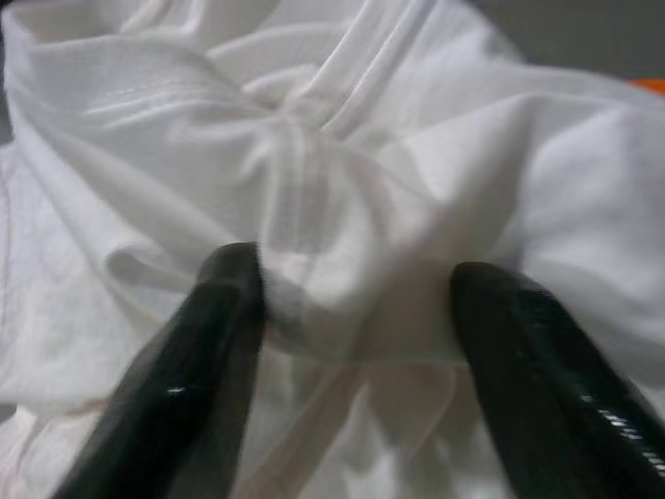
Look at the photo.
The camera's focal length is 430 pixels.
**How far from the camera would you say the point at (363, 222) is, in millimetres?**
~82 millimetres

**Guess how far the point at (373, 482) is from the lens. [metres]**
~0.116 metres

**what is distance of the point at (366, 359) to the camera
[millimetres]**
~102 millimetres

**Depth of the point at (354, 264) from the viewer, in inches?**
~3.1 inches

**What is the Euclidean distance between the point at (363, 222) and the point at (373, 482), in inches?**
~3.1 inches

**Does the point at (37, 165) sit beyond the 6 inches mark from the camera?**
no

